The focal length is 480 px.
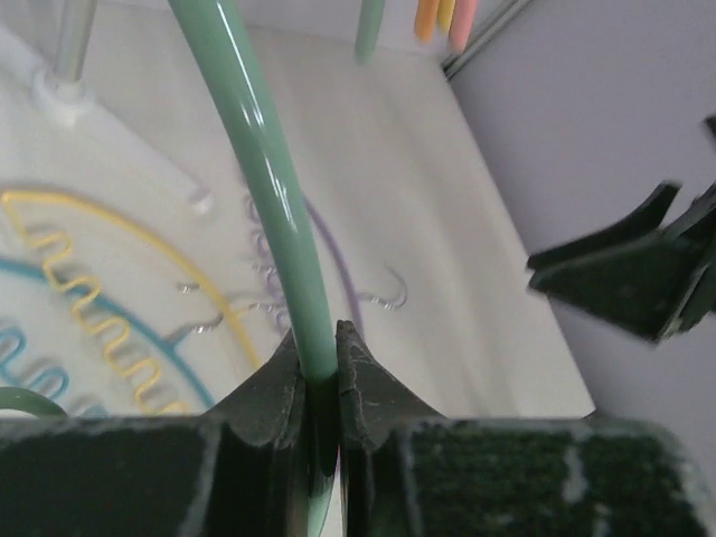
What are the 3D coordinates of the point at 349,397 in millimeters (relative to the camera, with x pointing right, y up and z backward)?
(-2, -23, -86)

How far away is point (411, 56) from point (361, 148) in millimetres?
290

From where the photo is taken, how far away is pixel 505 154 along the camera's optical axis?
0.927 metres

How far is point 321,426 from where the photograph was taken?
9.9 centimetres

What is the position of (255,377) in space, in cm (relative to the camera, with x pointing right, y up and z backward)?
(-2.1, -2.2, -9.6)

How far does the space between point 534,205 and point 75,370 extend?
30.74 inches

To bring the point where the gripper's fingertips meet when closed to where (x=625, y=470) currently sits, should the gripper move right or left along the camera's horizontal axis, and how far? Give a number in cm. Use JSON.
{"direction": "right", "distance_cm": 2.8}

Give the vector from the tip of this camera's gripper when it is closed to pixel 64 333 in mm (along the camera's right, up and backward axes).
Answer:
(-250, -40, -259)

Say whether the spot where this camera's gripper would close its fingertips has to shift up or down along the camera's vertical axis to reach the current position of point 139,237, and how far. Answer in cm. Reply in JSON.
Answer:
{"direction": "up", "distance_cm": 5.0}

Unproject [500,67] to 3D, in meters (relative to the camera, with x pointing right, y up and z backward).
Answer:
(0.264, 0.374, -0.910)

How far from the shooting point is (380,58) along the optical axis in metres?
0.836

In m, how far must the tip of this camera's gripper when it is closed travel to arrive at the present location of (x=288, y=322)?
0.400

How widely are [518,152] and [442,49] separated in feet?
0.803

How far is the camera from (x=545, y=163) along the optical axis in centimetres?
87.1

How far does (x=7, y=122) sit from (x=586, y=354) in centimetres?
90.3

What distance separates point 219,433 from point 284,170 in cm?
5.1

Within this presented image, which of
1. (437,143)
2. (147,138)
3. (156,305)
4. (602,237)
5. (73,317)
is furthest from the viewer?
(437,143)

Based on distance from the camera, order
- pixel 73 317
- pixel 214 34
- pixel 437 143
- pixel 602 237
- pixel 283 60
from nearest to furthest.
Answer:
pixel 214 34 → pixel 602 237 → pixel 73 317 → pixel 283 60 → pixel 437 143

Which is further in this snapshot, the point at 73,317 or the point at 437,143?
the point at 437,143

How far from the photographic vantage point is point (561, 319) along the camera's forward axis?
2.908 ft

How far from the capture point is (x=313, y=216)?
618mm

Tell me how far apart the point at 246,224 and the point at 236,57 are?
0.504 metres

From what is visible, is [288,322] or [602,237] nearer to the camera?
[602,237]

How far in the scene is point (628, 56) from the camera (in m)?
0.752

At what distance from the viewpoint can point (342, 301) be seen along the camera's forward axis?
23.39 inches

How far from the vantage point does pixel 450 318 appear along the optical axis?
2.266ft
